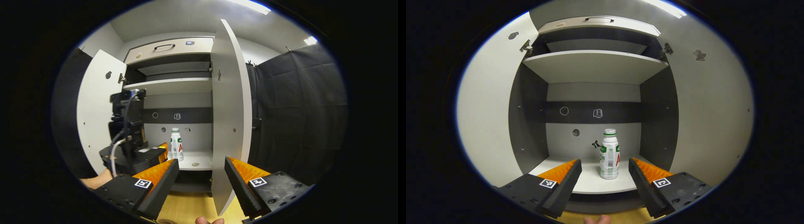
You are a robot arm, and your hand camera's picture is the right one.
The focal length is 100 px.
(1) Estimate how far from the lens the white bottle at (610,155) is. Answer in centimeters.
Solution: 28.3 centimeters.
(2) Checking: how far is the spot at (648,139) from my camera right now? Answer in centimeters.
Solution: 42.0 centimeters.
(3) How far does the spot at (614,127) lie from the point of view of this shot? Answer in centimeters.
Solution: 49.3 centimeters.
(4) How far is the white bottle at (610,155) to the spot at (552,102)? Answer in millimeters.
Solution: 395 millimeters.
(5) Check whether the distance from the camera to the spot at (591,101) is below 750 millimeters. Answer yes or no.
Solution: Yes.
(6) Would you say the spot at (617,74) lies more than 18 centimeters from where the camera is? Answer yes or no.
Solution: Yes.
